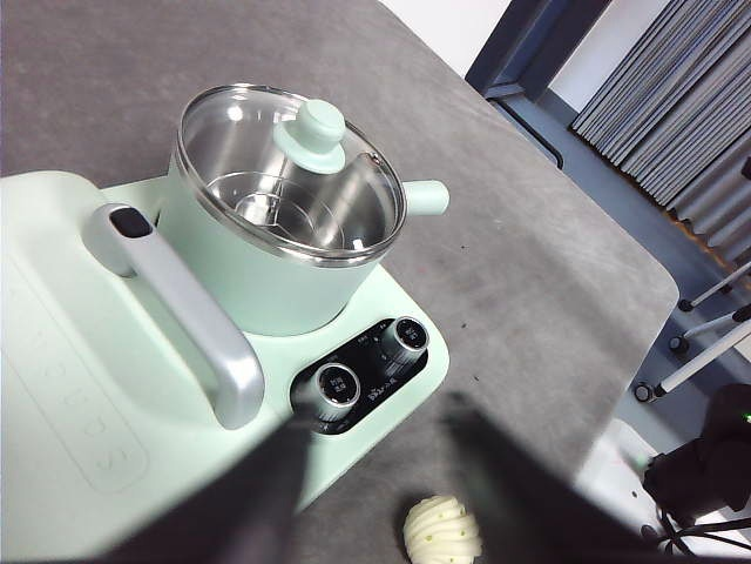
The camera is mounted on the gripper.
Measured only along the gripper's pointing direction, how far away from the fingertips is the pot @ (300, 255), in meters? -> 0.191 meters forward.
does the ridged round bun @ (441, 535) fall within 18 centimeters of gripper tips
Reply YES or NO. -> NO
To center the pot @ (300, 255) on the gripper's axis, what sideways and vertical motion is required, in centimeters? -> To center the pot @ (300, 255) on the tool axis, the gripper moves 5.0 centimeters left and 2.3 centimeters down.
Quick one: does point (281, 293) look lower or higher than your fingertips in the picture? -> In the picture, point (281, 293) appears higher than the fingertips.
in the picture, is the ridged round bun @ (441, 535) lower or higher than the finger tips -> In the picture, the ridged round bun @ (441, 535) appears lower than the finger tips.
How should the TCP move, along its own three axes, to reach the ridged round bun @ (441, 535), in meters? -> It's 0.038 meters right, 0.216 meters down and 0.174 meters forward in the gripper's frame.
